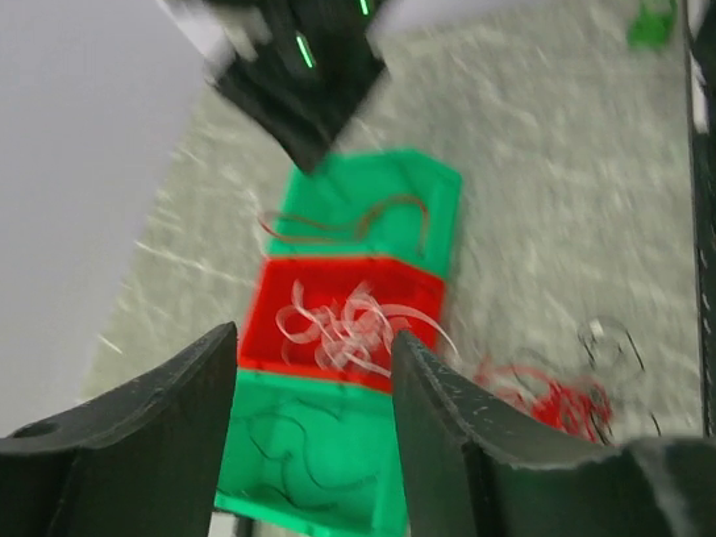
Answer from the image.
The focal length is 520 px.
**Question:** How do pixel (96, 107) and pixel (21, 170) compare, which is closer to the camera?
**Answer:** pixel (21, 170)

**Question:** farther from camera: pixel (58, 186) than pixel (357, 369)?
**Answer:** yes

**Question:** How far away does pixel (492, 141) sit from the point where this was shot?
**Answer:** roughly 57.9 cm

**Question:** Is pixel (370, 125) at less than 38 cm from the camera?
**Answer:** no

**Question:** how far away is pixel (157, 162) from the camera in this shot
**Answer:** roughly 81.1 cm

